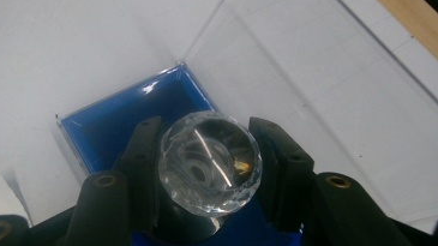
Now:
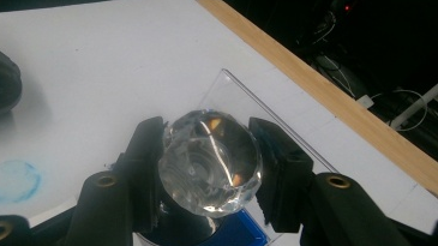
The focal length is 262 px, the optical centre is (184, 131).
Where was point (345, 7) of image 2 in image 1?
out of view
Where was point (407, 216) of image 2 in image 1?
out of view
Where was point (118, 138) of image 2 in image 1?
[79, 69]
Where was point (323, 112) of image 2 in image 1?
[395, 28]
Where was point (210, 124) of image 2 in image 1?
moved
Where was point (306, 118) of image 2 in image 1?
[370, 37]
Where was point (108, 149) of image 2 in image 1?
[63, 88]
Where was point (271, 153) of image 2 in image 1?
on the gripper
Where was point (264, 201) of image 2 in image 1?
on the gripper
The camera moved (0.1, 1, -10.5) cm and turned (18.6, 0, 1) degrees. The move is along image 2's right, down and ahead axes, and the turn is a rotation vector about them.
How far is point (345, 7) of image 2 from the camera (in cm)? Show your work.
In image 1: out of view, so can't triangulate
Depth ≈ 164.3 cm
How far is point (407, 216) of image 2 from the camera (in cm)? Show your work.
In image 1: out of view, so can't triangulate
Depth ≈ 28.1 cm
